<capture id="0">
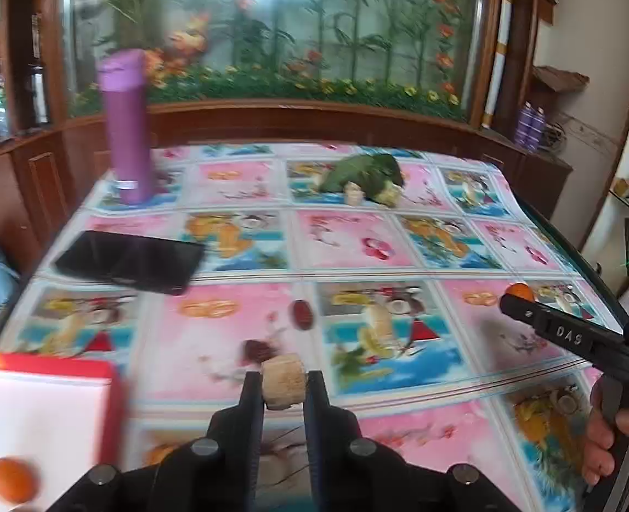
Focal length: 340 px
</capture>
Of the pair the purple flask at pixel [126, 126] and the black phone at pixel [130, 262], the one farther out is the purple flask.
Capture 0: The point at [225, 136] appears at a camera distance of 120cm.
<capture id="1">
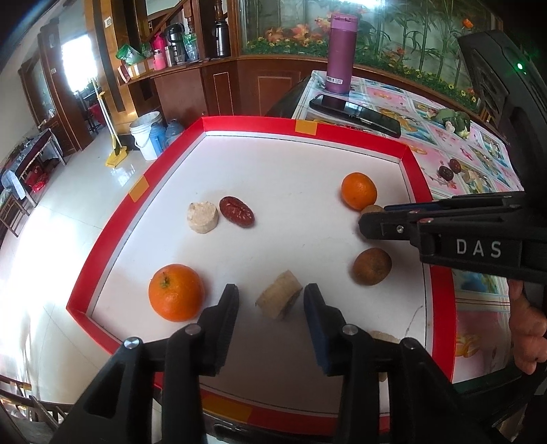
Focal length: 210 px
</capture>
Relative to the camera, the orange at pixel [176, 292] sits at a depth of 10cm.
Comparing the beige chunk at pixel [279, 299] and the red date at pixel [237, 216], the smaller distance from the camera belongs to the beige chunk.
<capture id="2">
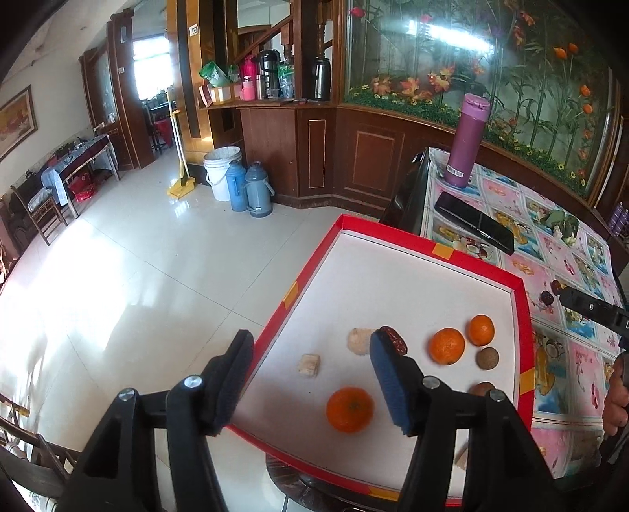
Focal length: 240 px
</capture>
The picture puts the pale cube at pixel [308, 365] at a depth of 18cm.
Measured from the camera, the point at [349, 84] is 110cm away.
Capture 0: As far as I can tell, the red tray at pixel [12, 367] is 17cm from the camera.
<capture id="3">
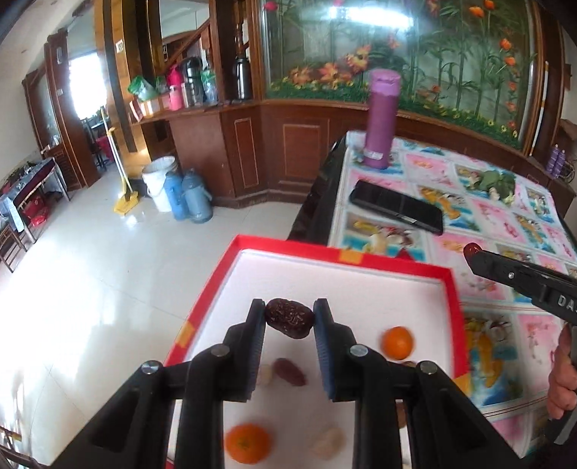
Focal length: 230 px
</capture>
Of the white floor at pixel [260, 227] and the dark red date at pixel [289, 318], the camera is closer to the dark red date.
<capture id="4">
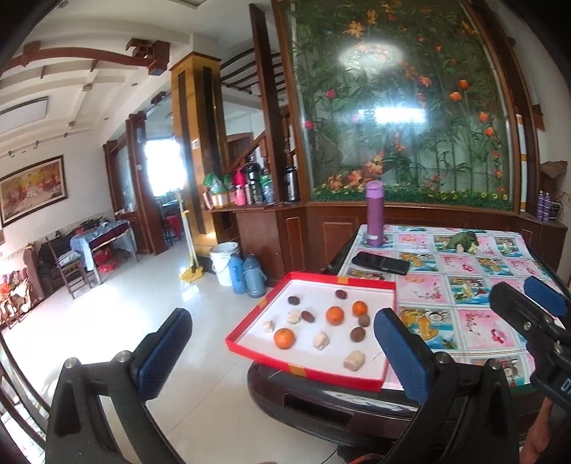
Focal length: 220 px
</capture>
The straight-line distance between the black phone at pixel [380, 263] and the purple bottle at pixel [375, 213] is 20cm.
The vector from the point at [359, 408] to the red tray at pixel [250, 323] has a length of 25cm.
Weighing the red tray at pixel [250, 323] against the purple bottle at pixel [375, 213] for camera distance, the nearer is the red tray.
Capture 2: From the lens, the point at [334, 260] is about 28cm away.
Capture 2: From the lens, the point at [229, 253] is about 138cm away.
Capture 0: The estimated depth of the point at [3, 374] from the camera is 17cm.
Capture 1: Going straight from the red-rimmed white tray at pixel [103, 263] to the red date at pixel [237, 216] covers 12cm.
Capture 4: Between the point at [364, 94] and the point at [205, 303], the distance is 217cm.
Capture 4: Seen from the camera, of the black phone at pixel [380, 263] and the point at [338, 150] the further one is the point at [338, 150].
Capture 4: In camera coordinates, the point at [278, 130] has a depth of 170cm.
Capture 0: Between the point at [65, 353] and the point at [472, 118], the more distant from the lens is the point at [472, 118].
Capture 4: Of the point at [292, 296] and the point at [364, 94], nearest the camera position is the point at [292, 296].
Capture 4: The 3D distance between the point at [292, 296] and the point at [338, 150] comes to 141cm.
